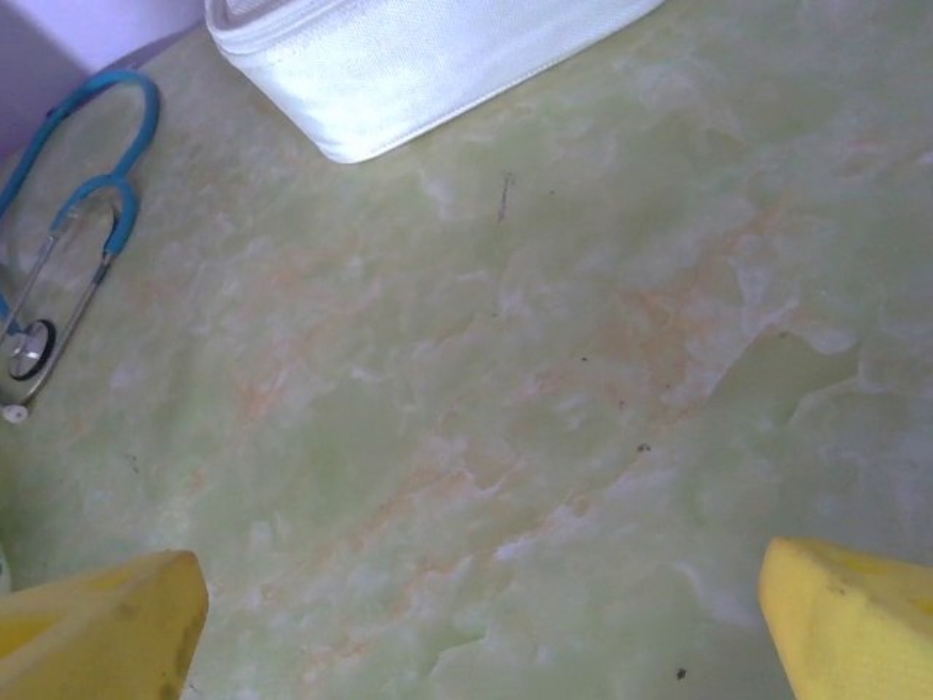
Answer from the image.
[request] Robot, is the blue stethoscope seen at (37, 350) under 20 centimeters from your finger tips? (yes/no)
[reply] no
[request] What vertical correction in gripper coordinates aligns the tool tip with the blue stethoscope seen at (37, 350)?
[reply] down: 9.3 centimeters
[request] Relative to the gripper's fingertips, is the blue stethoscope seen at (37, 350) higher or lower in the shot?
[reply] higher
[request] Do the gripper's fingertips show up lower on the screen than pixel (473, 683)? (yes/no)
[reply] no
